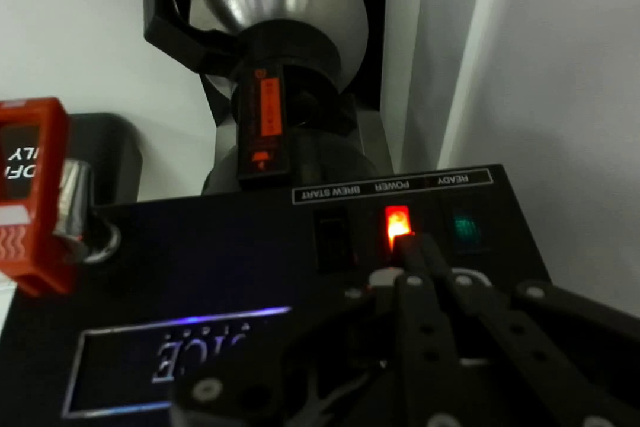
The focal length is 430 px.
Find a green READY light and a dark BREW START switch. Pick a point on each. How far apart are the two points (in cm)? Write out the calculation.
Green READY light: pixel (467, 229), depth ≈ 18.6 cm
Dark BREW START switch: pixel (335, 239), depth ≈ 18.6 cm
Difference across the image ≈ 5.7 cm
Depth difference = 18.6 - 18.6 = 0.0 cm
Straight-line distance = √(difference across the image² + depth difference²) = √(5.7² + 0.0²) = 5.7 cm
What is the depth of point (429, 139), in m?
0.53
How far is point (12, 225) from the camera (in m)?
0.14
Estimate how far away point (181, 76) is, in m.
0.55
